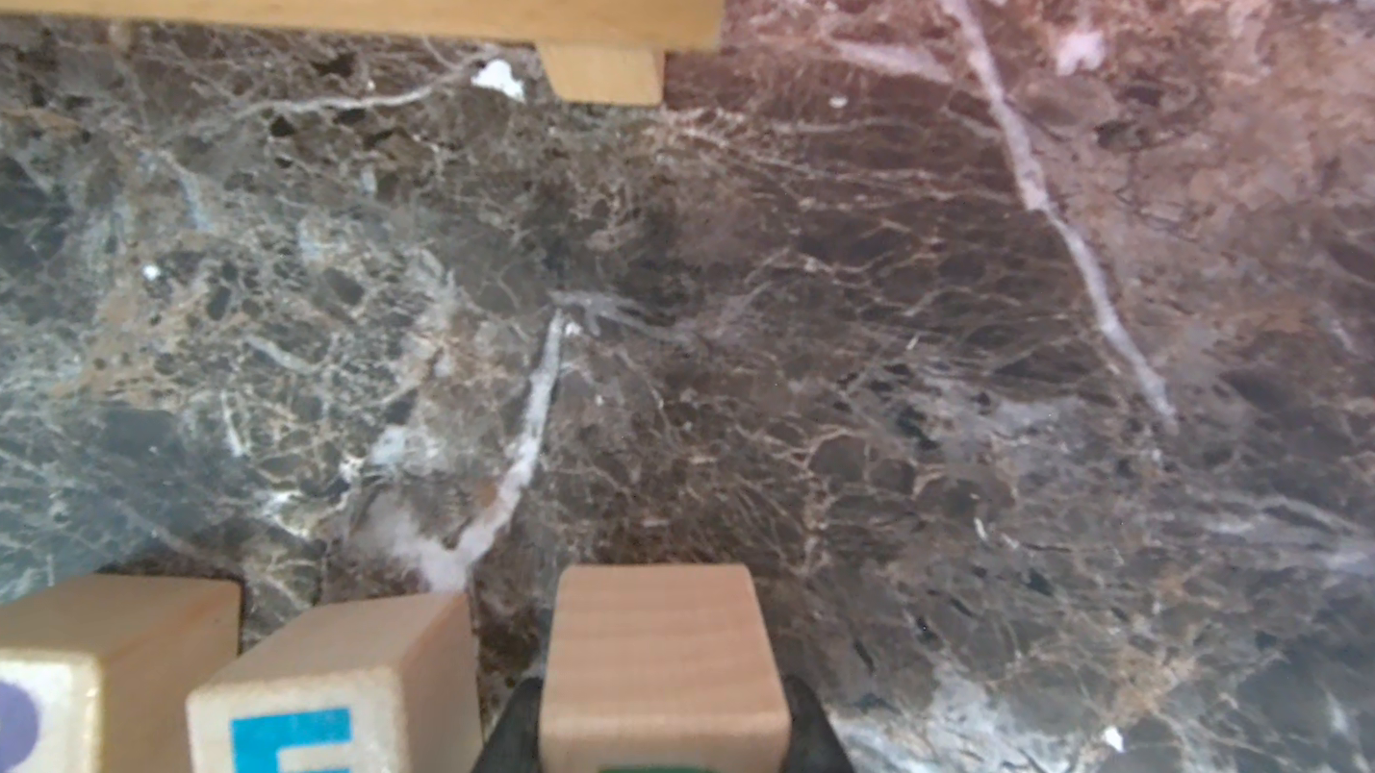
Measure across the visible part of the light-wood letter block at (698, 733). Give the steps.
Real span ≈ 2.9 cm
Opposite edges: (540, 733), (789, 733)
Apparent span = 789 − 540 = 249 px
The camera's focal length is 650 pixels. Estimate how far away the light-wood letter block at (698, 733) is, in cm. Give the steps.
Distance = focal length × real span ÷ apparent span = 650 × 2.9 ÷ 249 = 7.6 cm
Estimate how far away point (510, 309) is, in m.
0.114
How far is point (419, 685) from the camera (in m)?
0.091
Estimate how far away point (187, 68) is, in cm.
11.6
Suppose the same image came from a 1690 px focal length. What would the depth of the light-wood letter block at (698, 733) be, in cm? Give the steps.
Distance = focal length × real span ÷ apparent span = 1690 × 2.9 ÷ 249 = 19.7 cm
